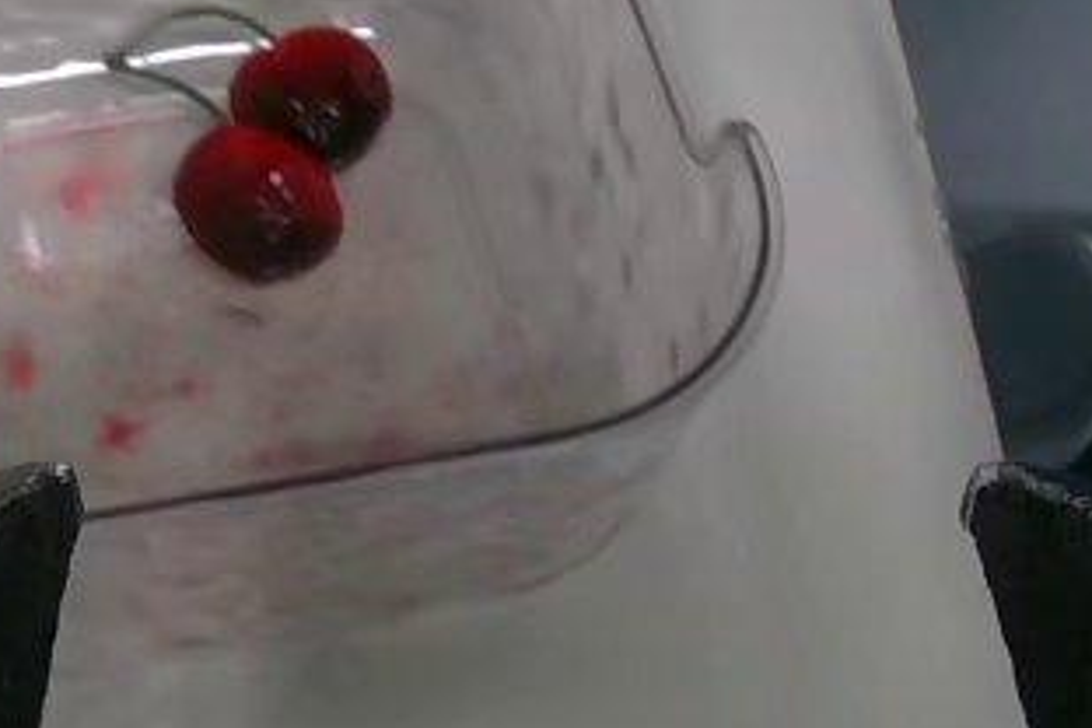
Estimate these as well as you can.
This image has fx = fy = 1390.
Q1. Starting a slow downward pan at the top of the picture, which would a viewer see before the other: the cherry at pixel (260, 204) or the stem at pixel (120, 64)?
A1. the stem

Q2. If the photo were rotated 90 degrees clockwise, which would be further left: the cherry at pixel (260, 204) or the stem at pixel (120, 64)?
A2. the cherry

